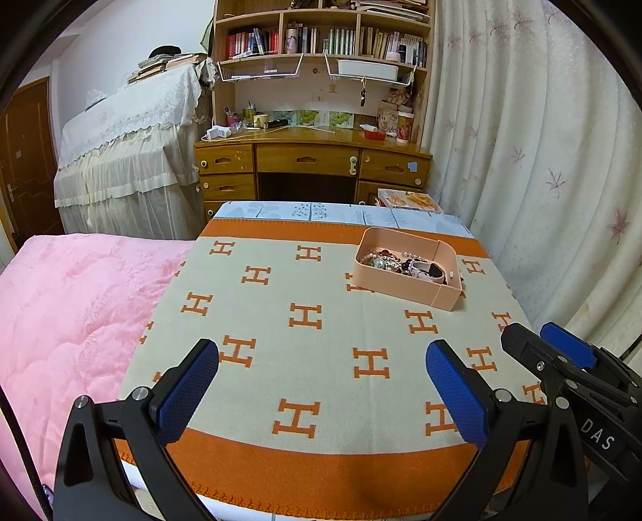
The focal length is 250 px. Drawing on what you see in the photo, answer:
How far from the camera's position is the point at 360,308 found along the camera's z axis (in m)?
0.365

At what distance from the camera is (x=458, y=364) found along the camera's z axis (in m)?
0.084

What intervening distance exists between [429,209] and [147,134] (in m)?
1.459

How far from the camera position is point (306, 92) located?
126.6 centimetres

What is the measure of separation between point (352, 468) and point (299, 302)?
24.4 centimetres

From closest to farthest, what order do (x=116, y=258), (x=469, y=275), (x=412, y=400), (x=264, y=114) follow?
1. (x=412, y=400)
2. (x=469, y=275)
3. (x=116, y=258)
4. (x=264, y=114)

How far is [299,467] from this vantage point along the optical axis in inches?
7.64

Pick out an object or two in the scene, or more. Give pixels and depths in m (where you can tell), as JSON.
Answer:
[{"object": "peach-pink box", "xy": [405, 290], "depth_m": 0.370}, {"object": "patterned curtain", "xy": [541, 160]}, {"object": "pink quilted bed", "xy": [68, 304]}, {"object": "printed box", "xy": [409, 199], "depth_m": 0.933}]

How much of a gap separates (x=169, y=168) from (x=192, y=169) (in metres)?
0.136

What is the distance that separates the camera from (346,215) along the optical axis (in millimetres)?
584

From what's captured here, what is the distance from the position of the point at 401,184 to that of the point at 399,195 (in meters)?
0.185

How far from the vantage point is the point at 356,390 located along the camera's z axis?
10.49 inches

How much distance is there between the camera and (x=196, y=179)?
3.866ft

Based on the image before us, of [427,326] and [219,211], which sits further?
[219,211]

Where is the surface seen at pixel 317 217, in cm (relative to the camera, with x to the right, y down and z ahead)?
(-0.6, -12.7, 57.0)

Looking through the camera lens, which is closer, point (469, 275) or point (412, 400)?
point (412, 400)

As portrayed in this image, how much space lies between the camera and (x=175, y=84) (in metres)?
0.880

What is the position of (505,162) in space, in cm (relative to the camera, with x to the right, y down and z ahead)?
(53.4, -31.4, 50.8)
